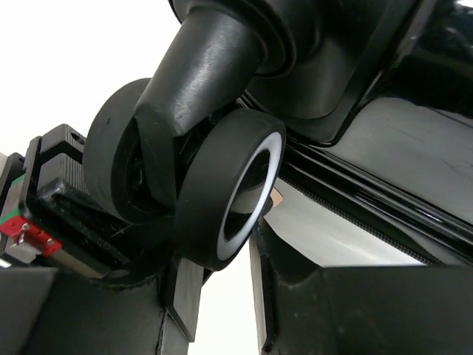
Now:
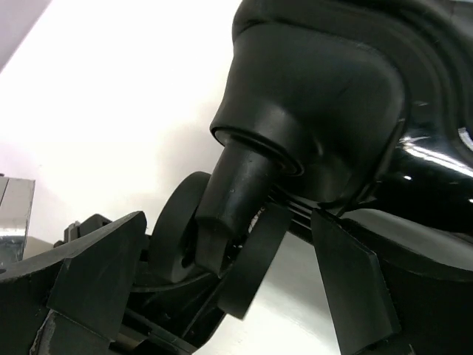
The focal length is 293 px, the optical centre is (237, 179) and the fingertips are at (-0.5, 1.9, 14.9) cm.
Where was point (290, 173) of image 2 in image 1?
[272, 72]
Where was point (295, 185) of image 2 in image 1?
[278, 98]
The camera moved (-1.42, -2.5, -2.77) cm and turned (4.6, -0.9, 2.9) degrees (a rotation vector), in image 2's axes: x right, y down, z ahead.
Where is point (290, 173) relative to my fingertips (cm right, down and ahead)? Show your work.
Same point in image 1: (272, 72)
Lens distortion: small
Corrected for the turn = (272, 72) rotated by (-4.6, 0.9, -2.9) degrees = (271, 96)
Shift in y = 96 − 173 = -77 px
Pixels from centre = 96 − 179 = -83 px
Depth = (focal length × move down − pixels from centre × move ahead) / shift = (293 × (-2.5) − (-83) × (-2.77)) / (-77) = (-732.5 − 229.91) / (-77) = -962.41 / (-77) = 12.5 cm
Right of the camera = (x − centre x) × depth / focal length = (290 − 237) × 12.5 / 293 = 2.3 cm
Down from the camera = (y − centre y) × depth / focal length = (173 − 179) × 12.5 / 293 = -0.3 cm
From the fingertips = (right, down, depth) − fingertips = (2.3, -0.3, 12.5) − (-0.5, 1.9, 14.9) = (2.8, -2.2, -2.4) cm
Between the fingers? no
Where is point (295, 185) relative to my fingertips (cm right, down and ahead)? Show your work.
Same point in image 1: (278, 98)
Lens distortion: small
Corrected for the turn = (278, 98) rotated by (-4.6, 0.9, -2.9) degrees = (278, 121)
Shift in y = 121 − 185 = -64 px
Pixels from centre = 121 − 179 = -58 px
Depth = (focal length × move down − pixels from centre × move ahead) / shift = (293 × (-2.5) − (-58) × (-2.77)) / (-64) = (-732.5 − 160.66) / (-64) = -893.16 / (-64) = 14.0 cm
Right of the camera = (x − centre x) × depth / focal length = (295 − 237) × 14.0 / 293 = 2.8 cm
Down from the camera = (y − centre y) × depth / focal length = (185 − 179) × 14.0 / 293 = 0.3 cm
From the fingertips = (right, down, depth) − fingertips = (2.8, 0.3, 14.0) − (-0.5, 1.9, 14.9) = (3.3, -1.6, -0.9) cm
Between the fingers? maybe
